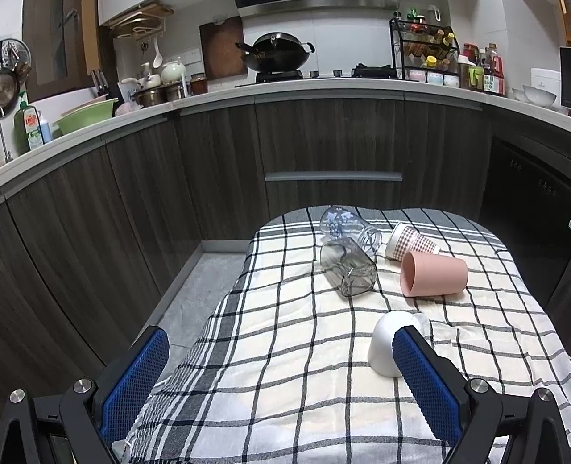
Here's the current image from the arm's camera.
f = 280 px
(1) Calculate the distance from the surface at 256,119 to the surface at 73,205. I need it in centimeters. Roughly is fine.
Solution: 75 centimeters
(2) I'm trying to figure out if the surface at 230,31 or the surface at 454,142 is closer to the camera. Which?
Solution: the surface at 454,142
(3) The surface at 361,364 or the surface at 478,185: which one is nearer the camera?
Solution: the surface at 361,364
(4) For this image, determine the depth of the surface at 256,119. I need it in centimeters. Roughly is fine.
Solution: 105 centimeters
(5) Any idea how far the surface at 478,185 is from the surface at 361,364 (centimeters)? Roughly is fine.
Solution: 109 centimeters
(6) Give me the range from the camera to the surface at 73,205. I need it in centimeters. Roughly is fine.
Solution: 60 centimeters
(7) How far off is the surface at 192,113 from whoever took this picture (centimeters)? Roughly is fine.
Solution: 106 centimeters
